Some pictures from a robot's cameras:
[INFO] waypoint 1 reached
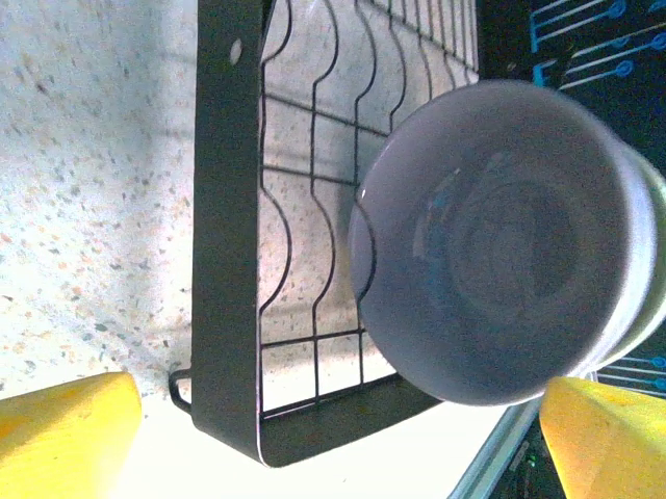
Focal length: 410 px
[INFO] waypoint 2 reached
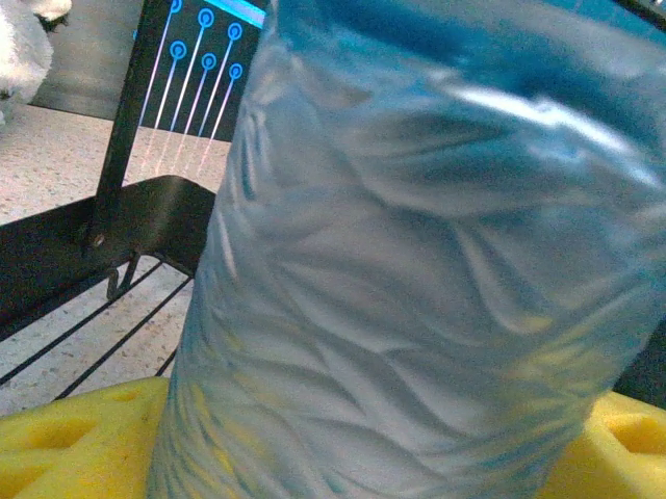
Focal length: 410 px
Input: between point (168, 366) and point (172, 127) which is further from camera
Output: point (172, 127)
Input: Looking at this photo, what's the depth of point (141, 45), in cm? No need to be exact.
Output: 13
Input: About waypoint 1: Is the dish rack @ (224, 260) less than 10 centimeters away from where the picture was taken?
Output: no
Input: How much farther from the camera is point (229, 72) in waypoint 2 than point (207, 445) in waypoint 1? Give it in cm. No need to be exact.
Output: 26
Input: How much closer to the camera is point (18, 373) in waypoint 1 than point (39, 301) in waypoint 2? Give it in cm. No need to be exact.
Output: 3
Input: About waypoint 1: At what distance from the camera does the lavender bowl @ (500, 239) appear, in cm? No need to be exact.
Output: 22
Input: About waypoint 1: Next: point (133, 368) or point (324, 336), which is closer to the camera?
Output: point (133, 368)
